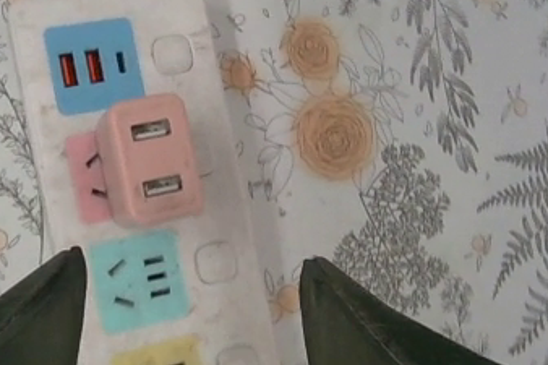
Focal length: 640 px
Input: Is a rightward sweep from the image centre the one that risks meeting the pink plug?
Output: no
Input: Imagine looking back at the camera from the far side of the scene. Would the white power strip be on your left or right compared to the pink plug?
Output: left
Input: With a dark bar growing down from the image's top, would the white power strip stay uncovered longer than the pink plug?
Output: yes
